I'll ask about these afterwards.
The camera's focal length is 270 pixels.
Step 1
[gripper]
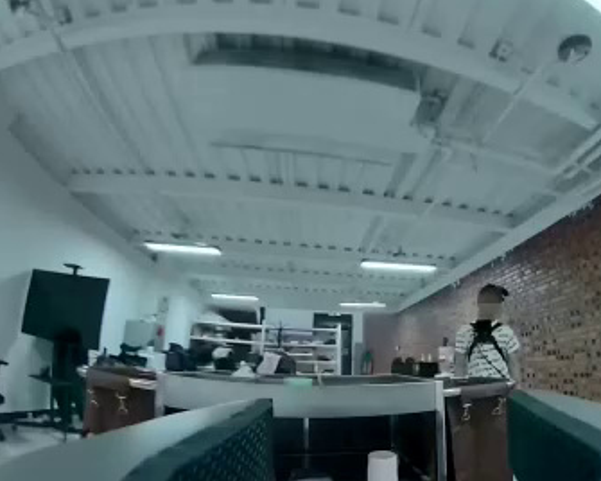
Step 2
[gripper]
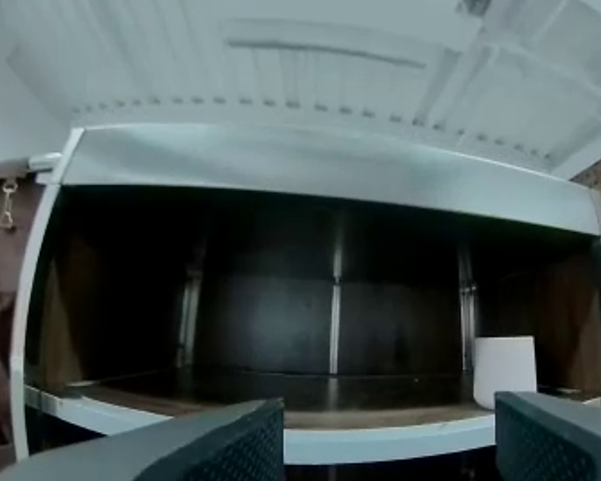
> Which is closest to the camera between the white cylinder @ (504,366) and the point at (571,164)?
white cylinder @ (504,366)
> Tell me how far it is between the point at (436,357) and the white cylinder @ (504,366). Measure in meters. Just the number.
0.39
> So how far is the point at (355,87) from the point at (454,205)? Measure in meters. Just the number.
2.50
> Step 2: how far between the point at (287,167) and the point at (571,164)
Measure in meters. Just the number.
3.48
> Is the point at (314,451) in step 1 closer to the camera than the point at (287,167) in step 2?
no
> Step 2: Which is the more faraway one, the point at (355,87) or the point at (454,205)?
point at (355,87)
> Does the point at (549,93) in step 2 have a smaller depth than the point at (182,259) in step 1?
yes
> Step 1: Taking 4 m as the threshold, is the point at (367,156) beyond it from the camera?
no
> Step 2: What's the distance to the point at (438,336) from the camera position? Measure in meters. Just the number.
0.59
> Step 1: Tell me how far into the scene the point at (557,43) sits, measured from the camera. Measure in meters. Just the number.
1.02
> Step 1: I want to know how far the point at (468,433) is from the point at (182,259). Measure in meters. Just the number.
5.55
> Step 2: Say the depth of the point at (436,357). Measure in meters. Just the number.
0.57
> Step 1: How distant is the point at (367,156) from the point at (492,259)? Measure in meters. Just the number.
2.65
